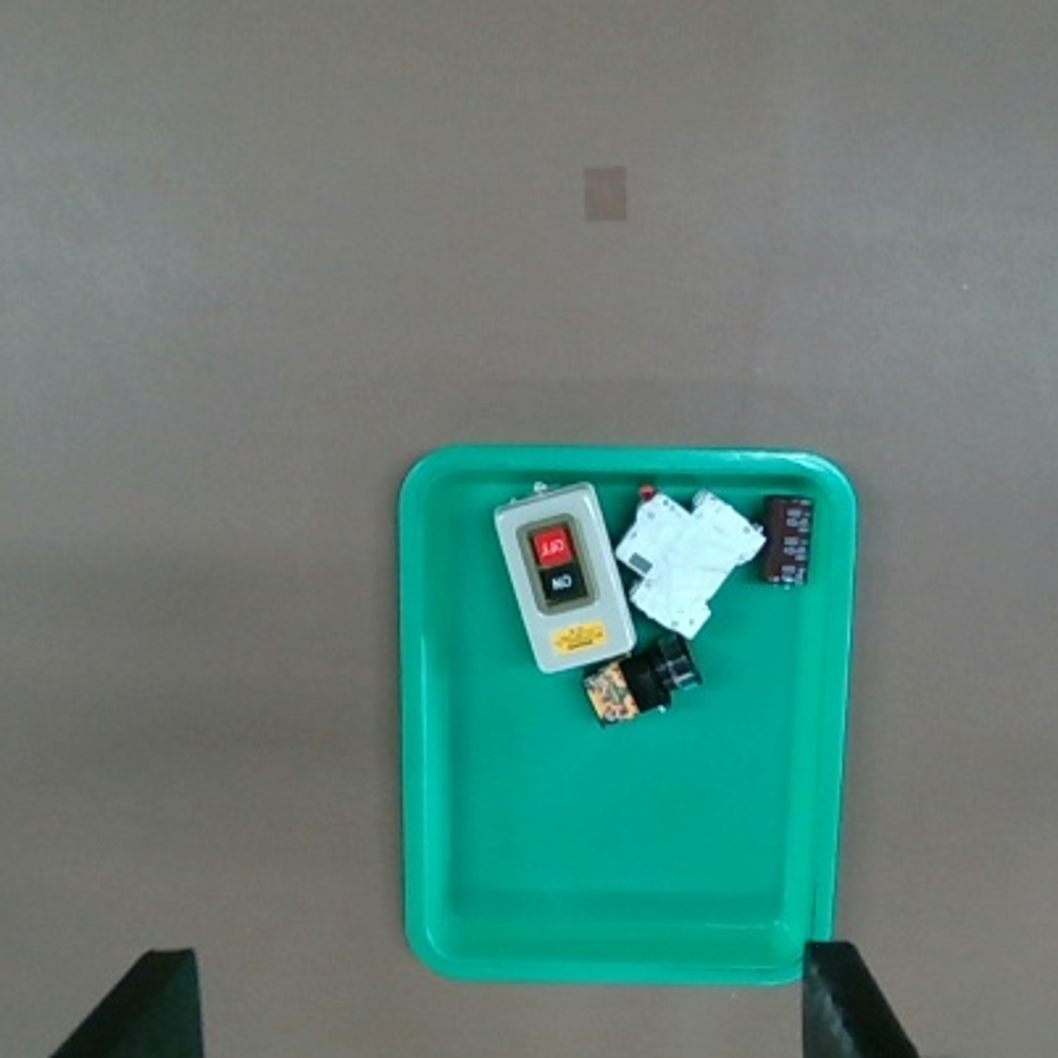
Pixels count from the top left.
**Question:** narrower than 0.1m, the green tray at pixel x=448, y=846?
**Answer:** Nope.

